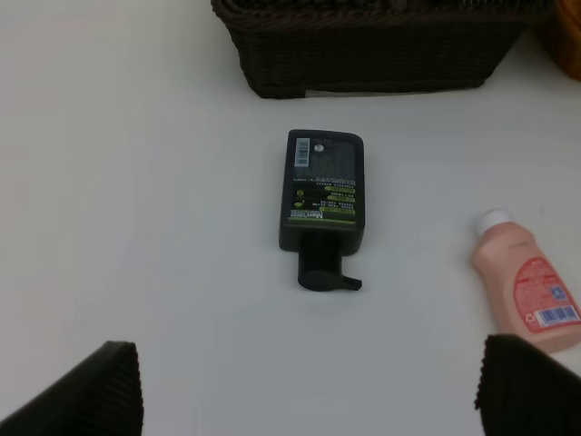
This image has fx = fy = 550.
Taken left-right from the claw, the pink bottle @ (533, 304) is located 0.159 m right.
Along the gripper's pointing direction, the pink bottle @ (533, 304) lies ahead of the fingertips by 0.221 m.
In the gripper's forward direction, the gap from the tips to the dark basket @ (300, 45) measures 0.388 m.
